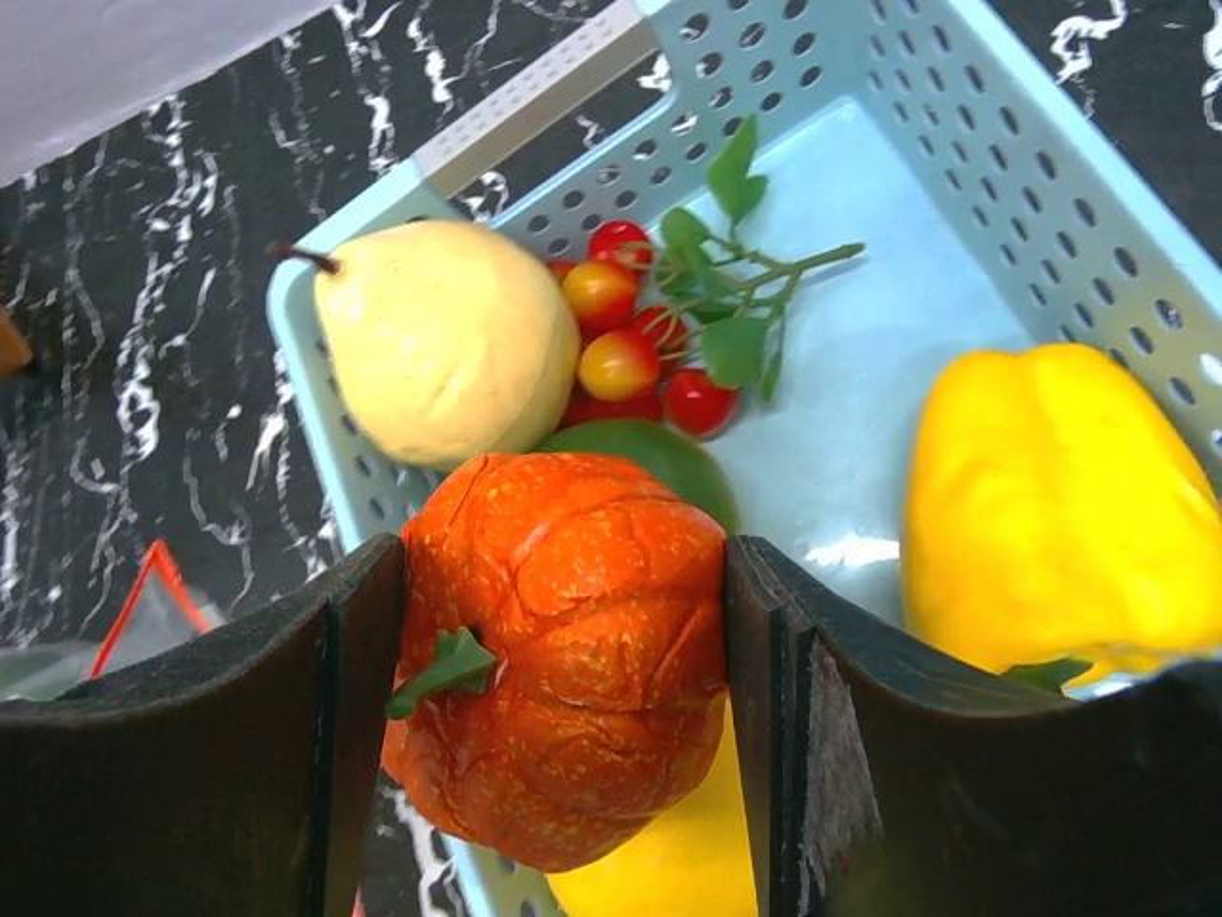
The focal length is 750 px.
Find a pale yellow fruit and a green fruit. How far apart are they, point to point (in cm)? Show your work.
Pale yellow fruit: at (451, 335), depth ≈ 20.3 cm
Green fruit: at (673, 457), depth ≈ 22.7 cm
Offset across the image ≈ 7.0 cm
Depth offset = 22.7 − 20.3 = 2.4 cm
Total distance = √(offset across the image² + depth offset²) = √(7.0² + 2.4²) = 7.4 cm
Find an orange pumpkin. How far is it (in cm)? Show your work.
Position in the image: (583, 574)
Opposite edges: (540, 869), (579, 456)
Apparent span = √((579 − 540)² + (869 − 456)²) = 415 px
Real span ≈ 7.3 cm
Depth = focal length × real span ÷ apparent span = 750 × 7.3 ÷ 415 = 13.2 cm
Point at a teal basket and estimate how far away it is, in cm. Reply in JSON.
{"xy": [923, 142], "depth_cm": 23.7}
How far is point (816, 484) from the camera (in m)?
0.249
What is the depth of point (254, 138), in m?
0.377
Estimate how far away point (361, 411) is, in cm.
21.7
